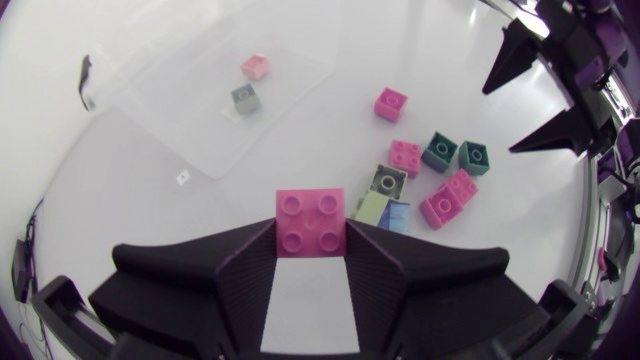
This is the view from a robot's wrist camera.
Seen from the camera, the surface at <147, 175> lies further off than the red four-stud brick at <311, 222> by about 16 centimeters.
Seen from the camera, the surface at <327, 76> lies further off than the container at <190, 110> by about 15 centimeters.
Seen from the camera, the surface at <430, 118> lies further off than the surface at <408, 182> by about 4 centimeters.
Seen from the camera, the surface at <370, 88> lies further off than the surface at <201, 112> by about 12 centimeters.
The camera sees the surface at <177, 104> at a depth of 14 centimeters.
